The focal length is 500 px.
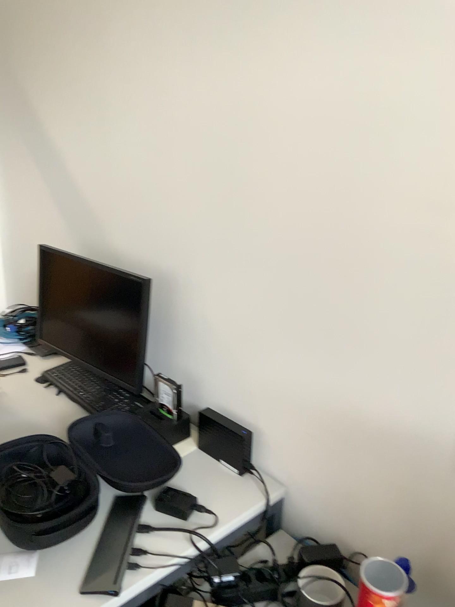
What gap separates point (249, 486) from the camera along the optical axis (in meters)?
1.30

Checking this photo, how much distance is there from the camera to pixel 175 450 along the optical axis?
4.58 ft

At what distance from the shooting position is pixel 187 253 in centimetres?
145

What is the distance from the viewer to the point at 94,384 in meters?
1.70

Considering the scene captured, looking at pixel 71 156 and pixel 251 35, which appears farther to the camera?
pixel 71 156

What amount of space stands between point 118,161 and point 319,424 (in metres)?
1.03

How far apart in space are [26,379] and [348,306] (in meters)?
1.23

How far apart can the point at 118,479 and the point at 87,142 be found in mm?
1127

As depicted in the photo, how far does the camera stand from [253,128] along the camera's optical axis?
117 centimetres

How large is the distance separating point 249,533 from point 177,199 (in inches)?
40.1

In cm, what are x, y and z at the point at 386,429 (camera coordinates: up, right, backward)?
(-28, 33, -105)

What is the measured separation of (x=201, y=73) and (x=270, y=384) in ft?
2.64

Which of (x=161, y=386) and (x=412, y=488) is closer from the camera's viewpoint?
(x=412, y=488)

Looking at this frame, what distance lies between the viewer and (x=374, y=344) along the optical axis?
103 centimetres

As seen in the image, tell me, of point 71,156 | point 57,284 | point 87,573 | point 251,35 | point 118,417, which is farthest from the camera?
point 71,156

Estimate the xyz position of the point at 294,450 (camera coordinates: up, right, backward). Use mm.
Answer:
(-387, 169, -1266)

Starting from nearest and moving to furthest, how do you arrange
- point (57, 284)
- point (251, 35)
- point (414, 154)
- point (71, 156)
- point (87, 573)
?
point (414, 154) < point (87, 573) < point (251, 35) < point (57, 284) < point (71, 156)

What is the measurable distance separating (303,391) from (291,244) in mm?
353

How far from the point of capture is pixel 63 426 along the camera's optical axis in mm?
1518

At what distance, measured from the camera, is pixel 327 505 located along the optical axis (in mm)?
1218

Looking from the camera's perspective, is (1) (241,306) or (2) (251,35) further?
(1) (241,306)

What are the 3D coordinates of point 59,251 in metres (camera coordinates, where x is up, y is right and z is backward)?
(0.16, -0.61, -1.83)

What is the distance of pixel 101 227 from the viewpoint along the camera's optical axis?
1.79m
